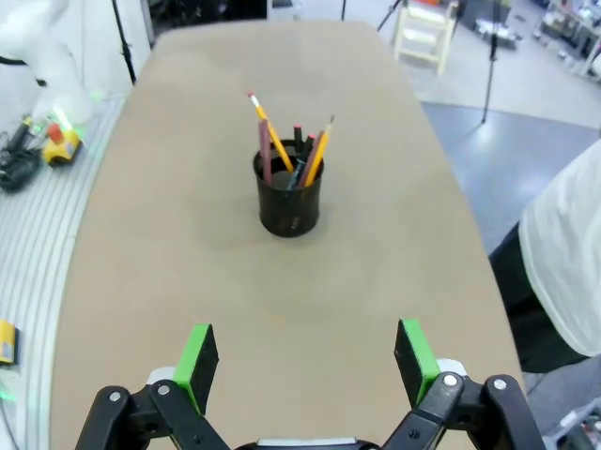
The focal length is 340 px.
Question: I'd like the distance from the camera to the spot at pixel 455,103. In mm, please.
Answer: Around 2239 millimeters

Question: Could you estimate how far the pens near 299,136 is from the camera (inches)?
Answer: Around 15.6 inches

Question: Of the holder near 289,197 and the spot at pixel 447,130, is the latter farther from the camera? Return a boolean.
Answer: True

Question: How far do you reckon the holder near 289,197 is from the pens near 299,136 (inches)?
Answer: Around 3.0 inches

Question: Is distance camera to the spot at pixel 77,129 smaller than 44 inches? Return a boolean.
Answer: True

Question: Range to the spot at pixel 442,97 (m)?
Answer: Around 2.261 meters

